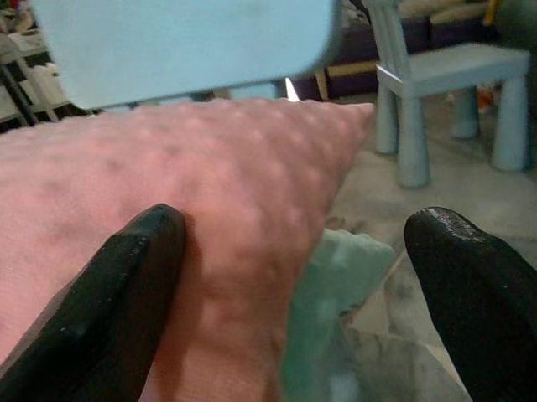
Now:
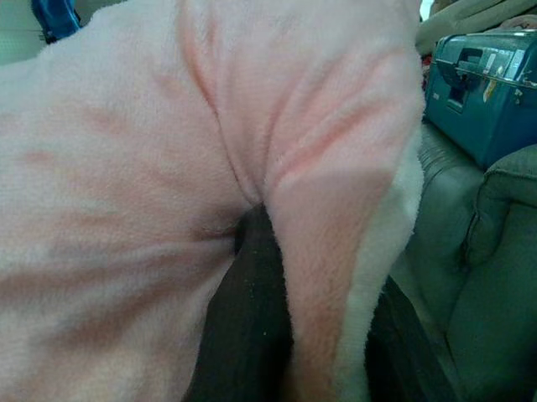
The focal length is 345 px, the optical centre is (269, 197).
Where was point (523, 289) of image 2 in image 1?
out of view
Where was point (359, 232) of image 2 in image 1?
moved
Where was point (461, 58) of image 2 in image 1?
out of view
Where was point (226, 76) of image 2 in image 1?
out of view
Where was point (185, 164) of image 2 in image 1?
out of view
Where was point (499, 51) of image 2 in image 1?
out of view
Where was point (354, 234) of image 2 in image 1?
moved
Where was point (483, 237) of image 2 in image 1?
out of view
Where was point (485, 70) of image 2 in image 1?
out of view
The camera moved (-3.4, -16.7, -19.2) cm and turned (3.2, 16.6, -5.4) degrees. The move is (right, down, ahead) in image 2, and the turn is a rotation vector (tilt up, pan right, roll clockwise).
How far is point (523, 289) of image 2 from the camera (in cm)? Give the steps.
Same point in image 1: out of view, so can't triangulate
Depth by eye ≈ 53.2 cm
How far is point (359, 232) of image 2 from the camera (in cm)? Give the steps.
Same point in image 1: it moved, so can't triangulate
Depth by eye ≈ 6.1 cm
